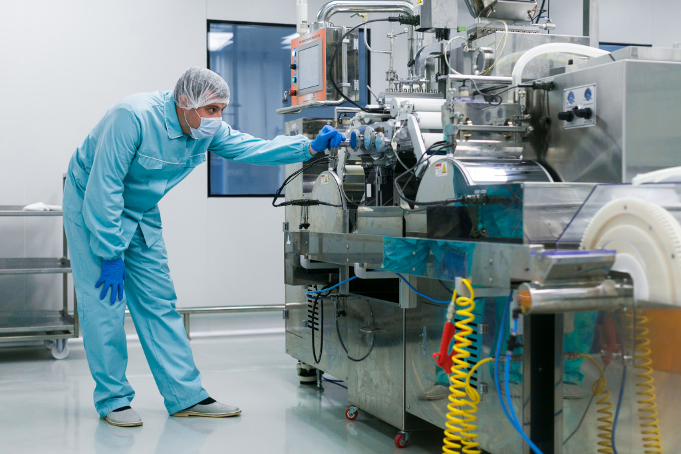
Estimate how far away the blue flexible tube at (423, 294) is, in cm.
213.6
